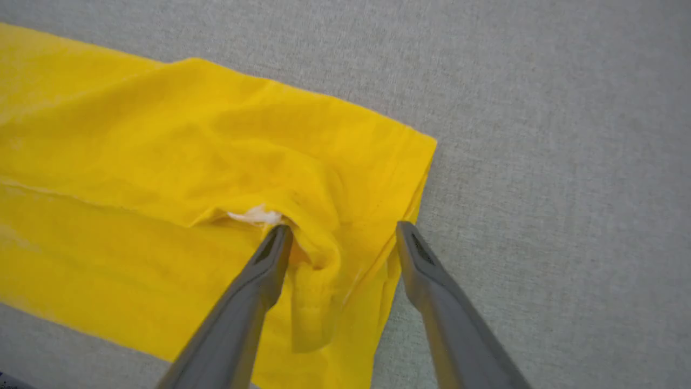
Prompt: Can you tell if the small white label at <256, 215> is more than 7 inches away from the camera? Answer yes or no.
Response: no

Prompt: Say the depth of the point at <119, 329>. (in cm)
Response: around 12.4 centimeters

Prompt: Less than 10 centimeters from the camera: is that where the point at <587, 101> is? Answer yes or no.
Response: no

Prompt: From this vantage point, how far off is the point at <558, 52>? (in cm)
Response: around 16.0 centimeters

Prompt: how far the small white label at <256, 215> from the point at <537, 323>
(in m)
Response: around 0.149 meters

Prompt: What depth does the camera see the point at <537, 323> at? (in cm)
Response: around 13.2 centimeters

